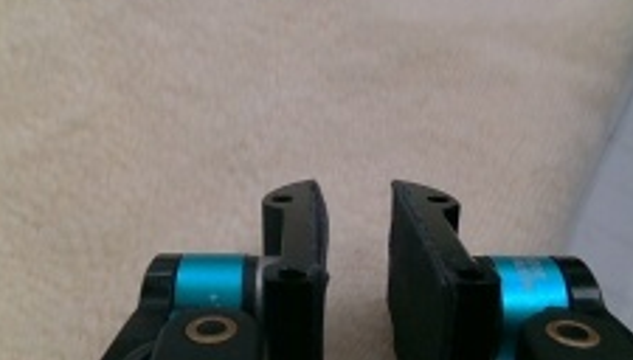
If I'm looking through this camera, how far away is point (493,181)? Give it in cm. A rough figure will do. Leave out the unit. 16
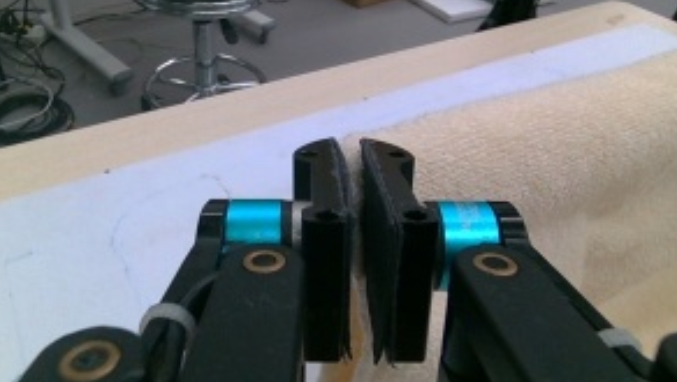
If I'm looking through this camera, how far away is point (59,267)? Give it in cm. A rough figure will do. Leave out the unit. 25
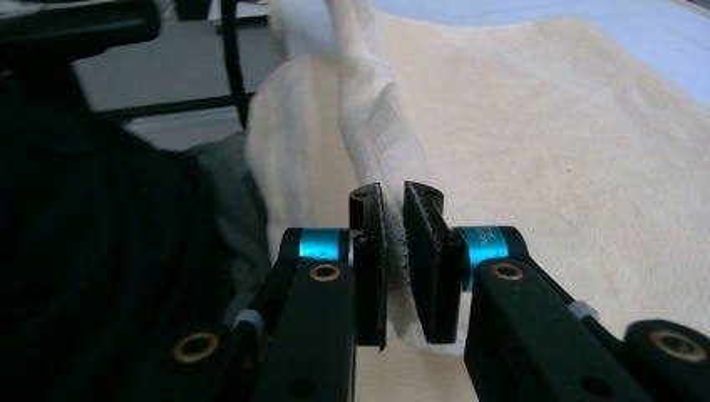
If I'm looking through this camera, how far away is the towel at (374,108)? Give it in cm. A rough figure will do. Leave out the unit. 18
